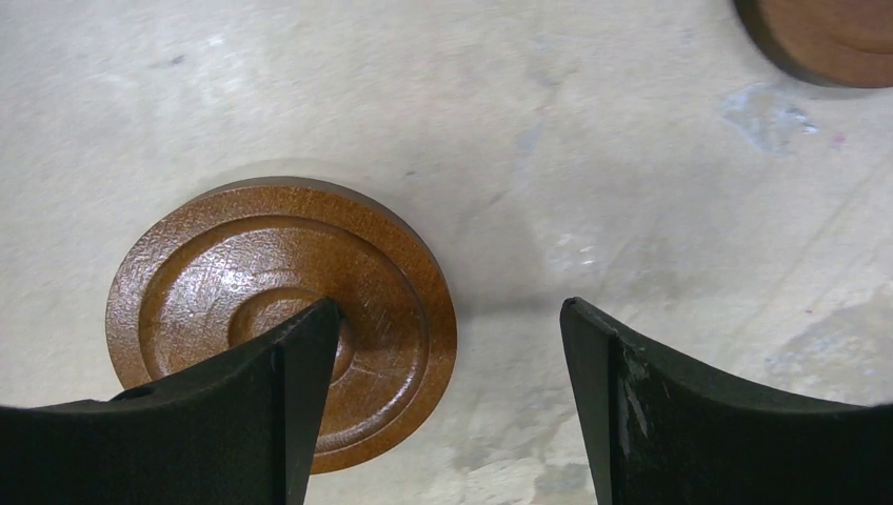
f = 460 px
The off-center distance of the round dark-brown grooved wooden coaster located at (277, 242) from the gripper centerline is 2.1in left.
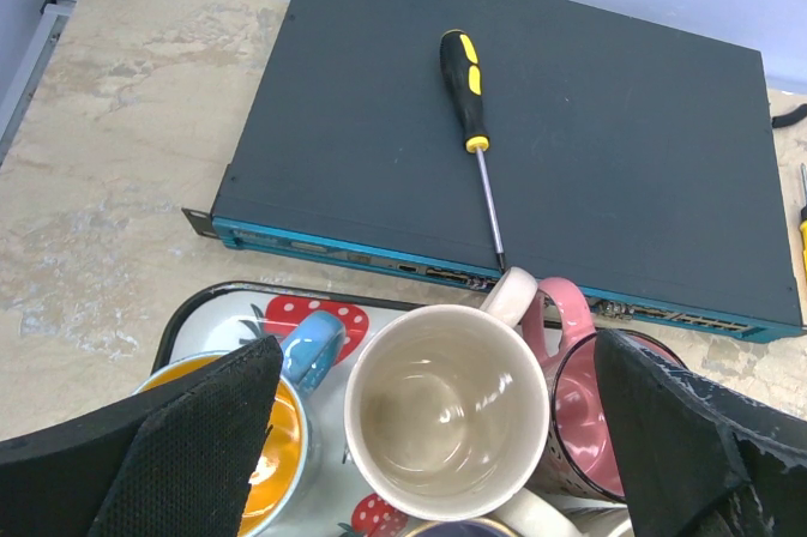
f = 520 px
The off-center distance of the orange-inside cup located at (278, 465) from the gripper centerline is 3.0in left.
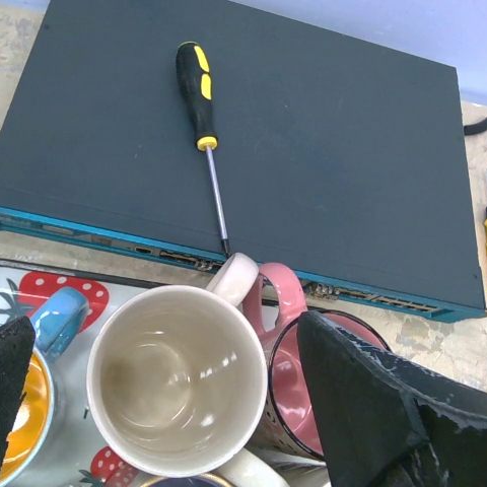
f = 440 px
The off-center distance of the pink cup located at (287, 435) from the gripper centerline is 2.3in right.
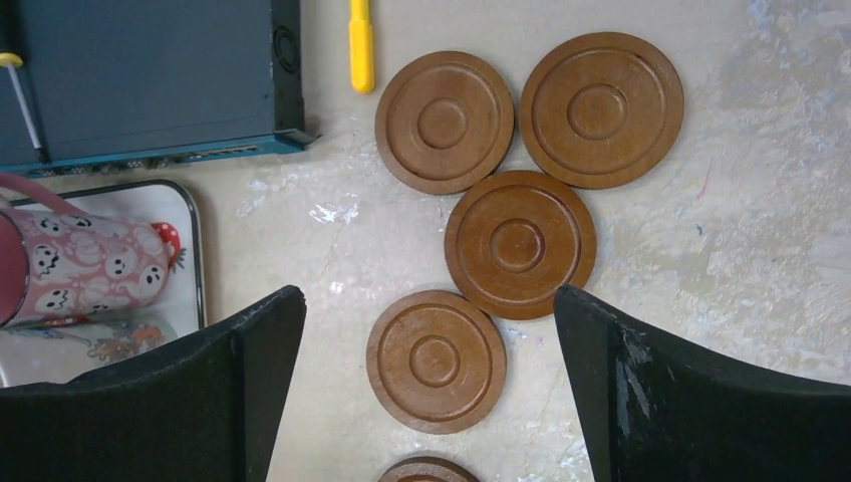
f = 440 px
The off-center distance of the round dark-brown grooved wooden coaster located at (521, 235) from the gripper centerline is 2.6in right.
